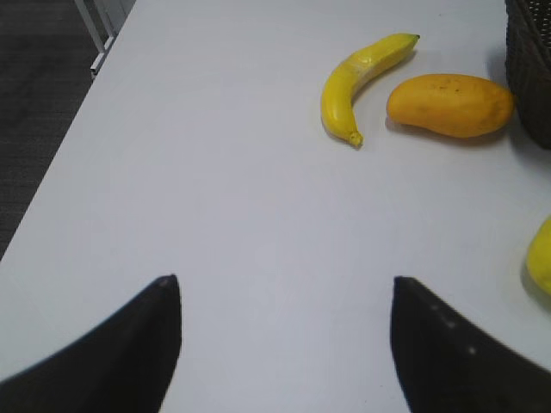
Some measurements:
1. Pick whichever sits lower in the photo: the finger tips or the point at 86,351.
the point at 86,351
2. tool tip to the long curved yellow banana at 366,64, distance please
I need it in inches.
16.0 in
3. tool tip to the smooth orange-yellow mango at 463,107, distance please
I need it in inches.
13.2 in
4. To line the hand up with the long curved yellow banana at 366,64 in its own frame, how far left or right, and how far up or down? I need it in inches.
right by 3.8 in and up by 1.4 in
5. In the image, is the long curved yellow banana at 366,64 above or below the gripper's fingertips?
above
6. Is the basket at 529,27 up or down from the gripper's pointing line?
up
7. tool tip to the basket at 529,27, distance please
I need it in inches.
13.7 in
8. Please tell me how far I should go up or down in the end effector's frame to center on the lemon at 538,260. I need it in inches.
down by 3.3 in
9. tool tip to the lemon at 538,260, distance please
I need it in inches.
10.5 in
